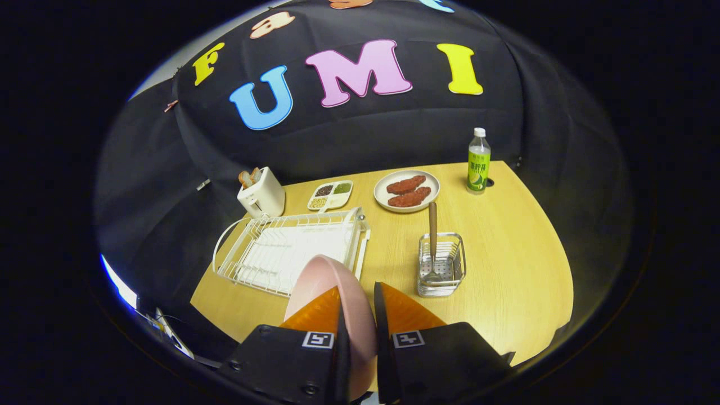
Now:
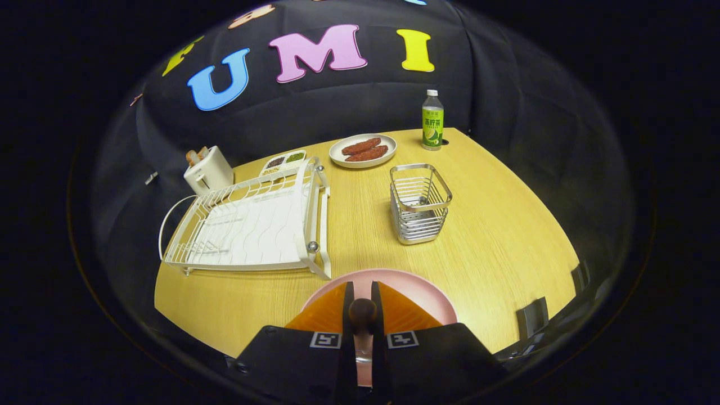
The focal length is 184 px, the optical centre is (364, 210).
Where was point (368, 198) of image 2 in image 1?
[403, 244]
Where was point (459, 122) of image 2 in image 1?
[509, 150]
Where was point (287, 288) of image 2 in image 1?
hidden
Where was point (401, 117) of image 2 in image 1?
[449, 146]
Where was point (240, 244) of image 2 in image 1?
[287, 270]
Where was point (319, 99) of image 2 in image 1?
[367, 126]
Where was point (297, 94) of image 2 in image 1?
[343, 120]
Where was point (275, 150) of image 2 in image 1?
[325, 174]
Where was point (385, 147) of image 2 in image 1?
[428, 189]
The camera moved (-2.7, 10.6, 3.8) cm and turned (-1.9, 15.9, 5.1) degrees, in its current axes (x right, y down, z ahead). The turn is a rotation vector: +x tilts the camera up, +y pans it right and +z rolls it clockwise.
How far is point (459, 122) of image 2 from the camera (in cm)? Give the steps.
Match in image 1: (509, 150)
Lens distortion: too large to triangulate
Depth by eye ≈ 75.4 cm
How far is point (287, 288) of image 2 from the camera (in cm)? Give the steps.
Match in image 1: hidden, so can't triangulate
Depth by eye ≈ 25.5 cm
